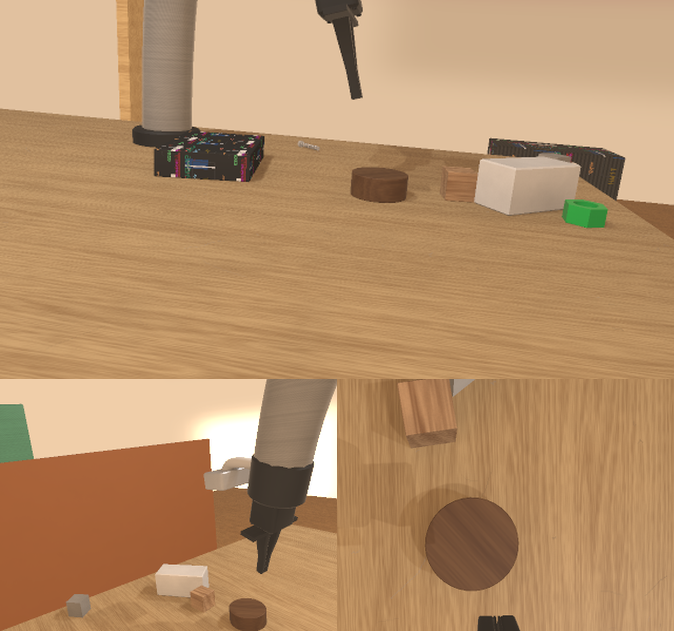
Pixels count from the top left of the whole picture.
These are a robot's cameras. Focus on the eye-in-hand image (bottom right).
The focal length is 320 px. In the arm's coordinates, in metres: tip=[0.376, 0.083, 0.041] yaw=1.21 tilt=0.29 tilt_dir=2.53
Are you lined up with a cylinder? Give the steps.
Cylinder: pixel (471, 544)
Going straight down, the gripper lands at: (474, 585)
Gap right in the image ≈ -0.003 m
Gap up in the image ≈ 0.028 m
Image right, in the arm's axes = (cos(yaw), sin(yaw)) = (cos(1.21), sin(1.21)) = (0.353, 0.936)
Image up, in the arm's axes = (-sin(yaw), cos(yaw)) = (-0.936, 0.353)
Move = gap right × image right + gap up × image up = -0.003 × (0.353, 0.936) + 0.028 × (-0.936, 0.353) = (-0.027, 0.007) m
Target = tip + move = (0.376, 0.083) + (-0.027, 0.007) = (0.349, 0.090) m
Length of the move = √((-0.027)² + 0.007²) = 0.028 m
Lined up (within 0.02 m)? 0.028 ≥ 0.02, so no
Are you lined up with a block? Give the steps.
Block: pixel (427, 412)
Going straight down, the gripper lands at: (474, 585)
Gap right in the image ≈ -0.028 m
Gap up in the image ≈ 0.102 m
Image right, in the arm's axes = (cos(yaw), sin(yaw)) = (cos(1.21), sin(1.21)) = (0.353, 0.936)
Image up, in the arm's axes = (-sin(yaw), cos(yaw)) = (-0.936, 0.353)
Move = gap right × image right + gap up × image up = -0.028 × (0.353, 0.936) + 0.102 × (-0.936, 0.353) = (-0.105, 0.010) m
Target = tip + move = (0.376, 0.083) + (-0.105, 0.010) = (0.271, 0.093) m
Length of the move = √((-0.105)² + 0.010²) = 0.105 m
Lined up (within 0.02 m)? 0.105 ≥ 0.02, so no
